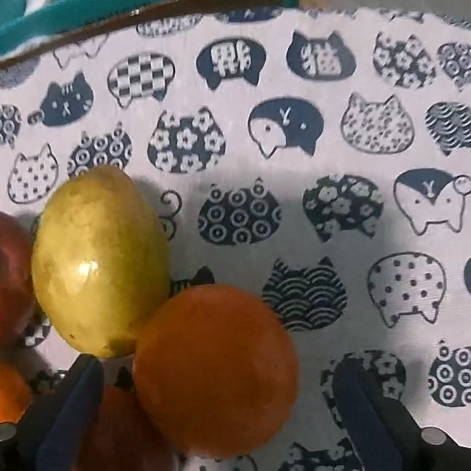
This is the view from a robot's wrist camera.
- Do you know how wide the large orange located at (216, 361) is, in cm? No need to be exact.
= 6
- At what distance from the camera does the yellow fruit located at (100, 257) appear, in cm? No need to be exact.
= 12
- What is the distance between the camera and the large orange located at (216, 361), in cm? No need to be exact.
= 11
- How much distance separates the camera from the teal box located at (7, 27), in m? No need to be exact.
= 0.26
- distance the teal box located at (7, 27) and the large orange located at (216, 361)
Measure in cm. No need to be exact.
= 38
